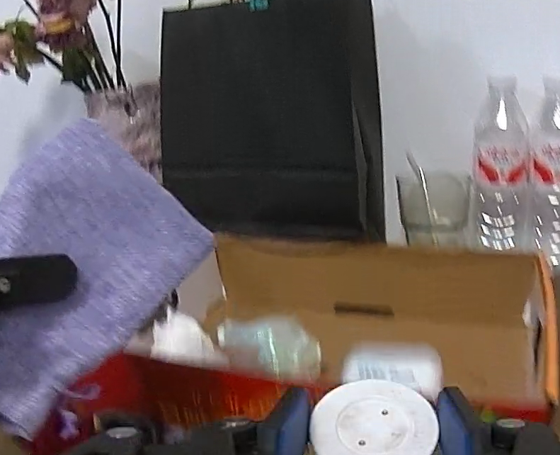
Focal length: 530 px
the black paper bag at <266, 118> vs the white round disc at <372, 419>, which is further away
1) the black paper bag
2) the white round disc

1

What's the distance to the point at <340, 291> from the camera position?
1) 0.503 metres
2) 0.202 metres
3) 0.319 metres
4) 0.792 metres

1

how far is it the black paper bag at <266, 118> to the white round disc at <372, 419>
1) 0.494 metres
2) 1.086 metres

1

